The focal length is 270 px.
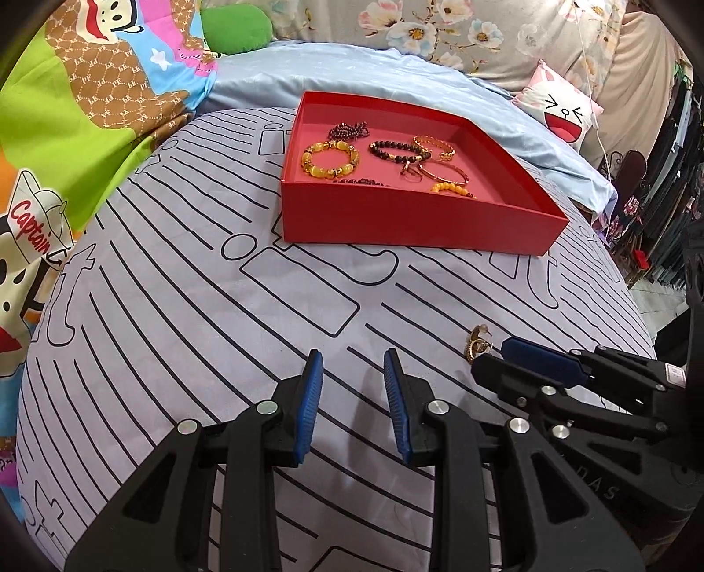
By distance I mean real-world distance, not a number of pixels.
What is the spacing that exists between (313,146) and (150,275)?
20.1 centimetres

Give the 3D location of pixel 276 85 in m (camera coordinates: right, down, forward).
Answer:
(-0.135, -0.361, 0.375)

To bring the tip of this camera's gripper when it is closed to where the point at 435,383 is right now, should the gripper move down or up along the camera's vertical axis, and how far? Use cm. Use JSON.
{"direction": "down", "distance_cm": 1.9}

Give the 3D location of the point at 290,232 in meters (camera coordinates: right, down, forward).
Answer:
(-0.039, -0.034, 0.168)

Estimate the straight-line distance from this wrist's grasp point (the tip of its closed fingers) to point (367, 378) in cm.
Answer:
1.5

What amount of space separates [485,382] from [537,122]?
1169 mm

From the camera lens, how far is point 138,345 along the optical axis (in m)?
0.117

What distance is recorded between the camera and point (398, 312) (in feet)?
0.524

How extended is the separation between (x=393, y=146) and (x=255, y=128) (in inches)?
6.99

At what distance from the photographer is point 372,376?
13.4 centimetres

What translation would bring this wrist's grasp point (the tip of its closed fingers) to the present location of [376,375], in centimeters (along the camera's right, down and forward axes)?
(1.3, 1.2, 0.4)

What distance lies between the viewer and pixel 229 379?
121 millimetres

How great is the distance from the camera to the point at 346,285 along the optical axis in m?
0.165

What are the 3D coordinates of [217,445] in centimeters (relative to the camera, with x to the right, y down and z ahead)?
(-4.0, 4.7, 6.3)

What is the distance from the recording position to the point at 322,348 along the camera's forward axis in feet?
0.458

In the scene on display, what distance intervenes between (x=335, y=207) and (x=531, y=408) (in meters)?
0.145

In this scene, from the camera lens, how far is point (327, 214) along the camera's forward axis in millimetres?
158

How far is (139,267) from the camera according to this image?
0.146 m

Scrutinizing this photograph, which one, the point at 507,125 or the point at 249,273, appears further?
the point at 507,125

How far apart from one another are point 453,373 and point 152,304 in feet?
0.607

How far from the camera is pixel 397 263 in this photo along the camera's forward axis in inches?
7.13

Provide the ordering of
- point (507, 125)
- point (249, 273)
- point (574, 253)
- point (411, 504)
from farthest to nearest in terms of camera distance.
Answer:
point (507, 125)
point (574, 253)
point (249, 273)
point (411, 504)

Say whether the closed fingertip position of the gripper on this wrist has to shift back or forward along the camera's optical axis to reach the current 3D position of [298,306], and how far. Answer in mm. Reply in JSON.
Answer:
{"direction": "forward", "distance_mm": 21}

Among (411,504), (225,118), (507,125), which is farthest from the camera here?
(507,125)

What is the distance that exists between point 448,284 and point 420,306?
31 millimetres

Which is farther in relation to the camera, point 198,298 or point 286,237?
point 286,237

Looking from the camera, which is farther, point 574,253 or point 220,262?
point 574,253
